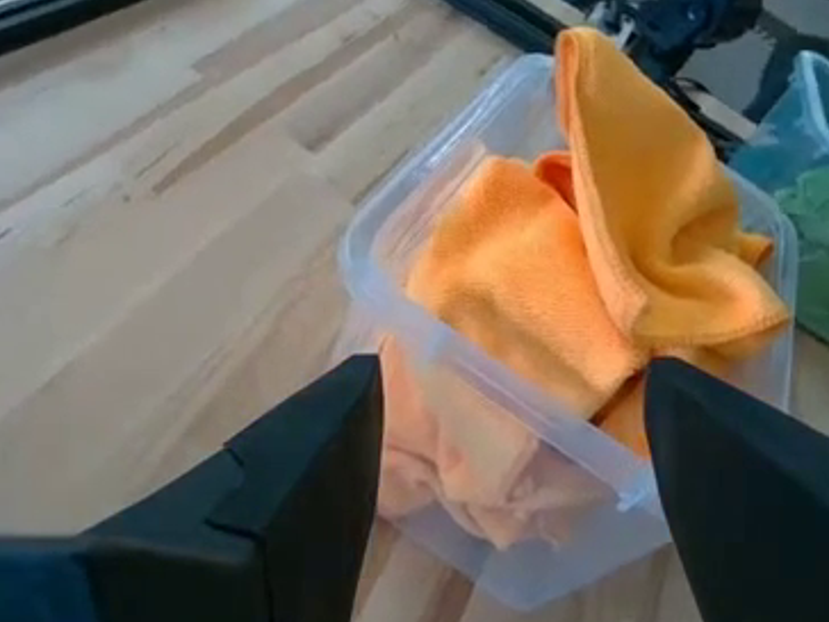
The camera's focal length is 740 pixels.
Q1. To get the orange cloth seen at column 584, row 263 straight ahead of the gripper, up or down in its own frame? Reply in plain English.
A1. Move the gripper down.

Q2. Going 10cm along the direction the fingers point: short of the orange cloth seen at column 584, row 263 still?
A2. yep

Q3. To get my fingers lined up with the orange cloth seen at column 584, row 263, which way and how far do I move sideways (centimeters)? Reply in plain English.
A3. About 4.1cm to the right.

